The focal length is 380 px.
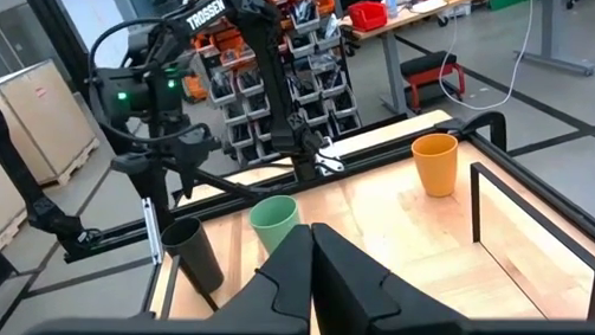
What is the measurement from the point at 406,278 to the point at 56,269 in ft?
8.980

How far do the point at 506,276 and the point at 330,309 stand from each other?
0.512 meters

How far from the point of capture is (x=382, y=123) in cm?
108.6

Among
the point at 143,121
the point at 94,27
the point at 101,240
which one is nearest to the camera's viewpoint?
the point at 143,121

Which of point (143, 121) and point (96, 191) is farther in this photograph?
point (96, 191)

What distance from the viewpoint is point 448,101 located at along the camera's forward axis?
2913mm

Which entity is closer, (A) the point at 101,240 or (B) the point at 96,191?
(A) the point at 101,240

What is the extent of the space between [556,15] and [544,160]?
1.439 meters

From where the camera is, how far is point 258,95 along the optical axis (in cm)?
242.3

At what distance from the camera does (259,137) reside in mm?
2495

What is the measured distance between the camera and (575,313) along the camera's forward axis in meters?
0.487

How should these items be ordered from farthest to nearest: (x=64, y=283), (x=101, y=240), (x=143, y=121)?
(x=64, y=283)
(x=101, y=240)
(x=143, y=121)

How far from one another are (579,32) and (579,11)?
58.4cm

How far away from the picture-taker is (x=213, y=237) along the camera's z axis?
84.1 cm

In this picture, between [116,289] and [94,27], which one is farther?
[94,27]

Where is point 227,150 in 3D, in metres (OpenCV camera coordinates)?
(-0.537, -0.125, 2.887)

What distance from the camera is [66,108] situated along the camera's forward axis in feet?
12.947

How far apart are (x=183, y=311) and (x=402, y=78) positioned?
2494 mm

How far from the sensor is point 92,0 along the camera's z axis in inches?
185.43

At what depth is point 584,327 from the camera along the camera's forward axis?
1.42 inches

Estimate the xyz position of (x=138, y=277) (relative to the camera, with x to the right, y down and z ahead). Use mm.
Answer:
(-942, 652, 2189)

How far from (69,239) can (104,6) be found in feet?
16.015

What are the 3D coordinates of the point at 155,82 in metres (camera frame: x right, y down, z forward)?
(-0.204, -0.122, 0.536)
